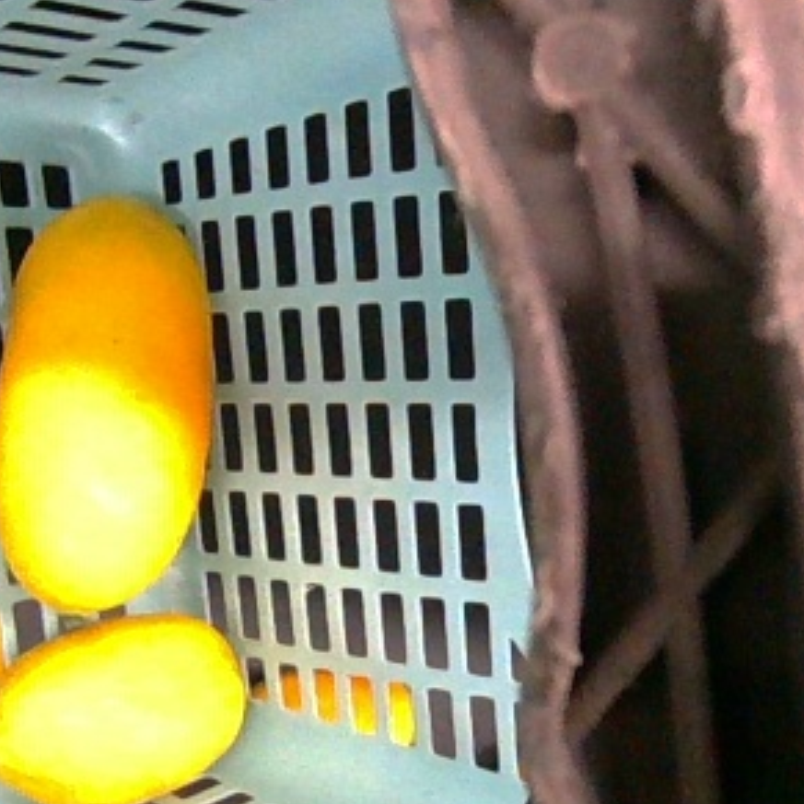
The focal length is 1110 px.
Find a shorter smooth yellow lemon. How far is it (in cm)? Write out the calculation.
Location: (117, 711)
Opposite edges: (81, 629), (139, 802)
Size in the image = √((139 − 81)² + (802 − 629)²) = 182 px
Physical size ≈ 5.1 cm
Depth = focal length × physical size / size in the image = 1110 × 5.1 / 182 = 31.1 cm
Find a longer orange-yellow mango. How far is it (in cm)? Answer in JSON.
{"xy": [100, 399], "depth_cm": 27.5}
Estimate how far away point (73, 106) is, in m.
0.298
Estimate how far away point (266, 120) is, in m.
0.285
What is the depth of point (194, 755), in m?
0.318
